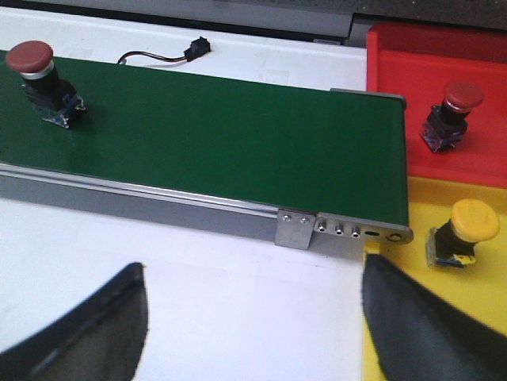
- From the camera's view, which way, left or right, would the red button located at (x=30, y=55) need to slide to meet the gripper?
= right
- If someone who confuses left with right were asked to point at the object on the right here, which would they point at, the yellow button located at (x=476, y=222) or the red button located at (x=30, y=55)?
= the red button
- Which edge of the photo, left or right, is the yellow tray located at (x=474, y=289) farther from?
= left
- Which way does the yellow button located at (x=476, y=222) travel if it's shoved inward, toward the photo's middle, right or left?
= left
